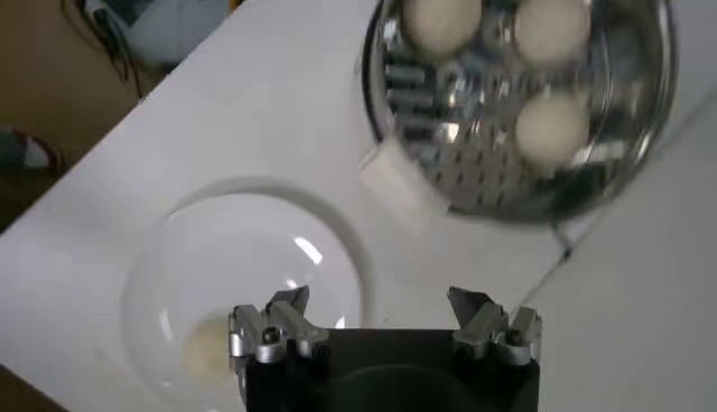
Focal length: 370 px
Determine whether the spot at (x=690, y=218) is positioned at a distance of less than 0.9 meters from the camera.
yes
How far off is the steamer at (x=662, y=91) from whoever took this picture, in m?
about 0.354 meters
How far apart, point to point, are the spot at (x=49, y=289) and the steamer at (x=662, y=91), in m?
about 0.727 meters
What's the 3D distance the spot at (x=197, y=118) to the spot at (x=450, y=255), in m?
about 0.402 meters
Where along the depth axis is the spot at (x=197, y=118), counting from the camera, in m?
about 0.474 meters
